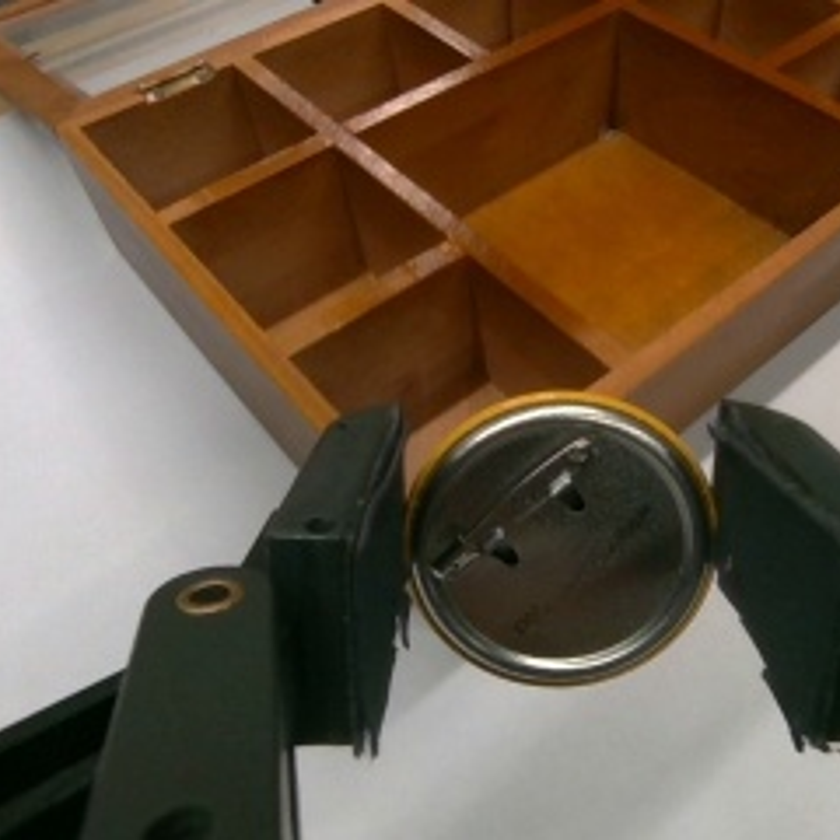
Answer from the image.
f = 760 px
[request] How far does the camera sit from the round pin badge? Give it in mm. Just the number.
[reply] 95
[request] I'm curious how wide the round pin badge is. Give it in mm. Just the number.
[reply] 37
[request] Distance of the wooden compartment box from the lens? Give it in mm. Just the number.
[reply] 282
